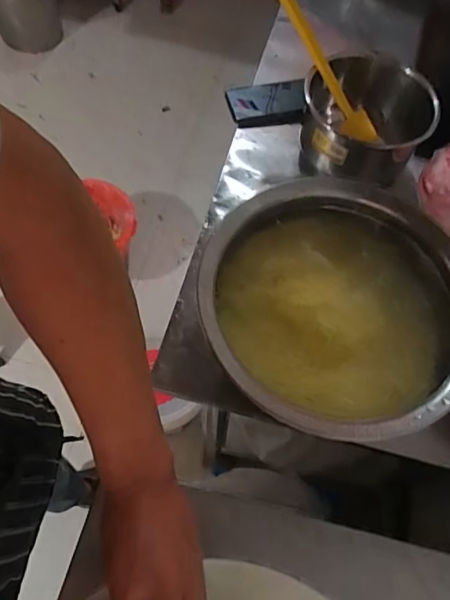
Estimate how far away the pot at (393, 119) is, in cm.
71.6
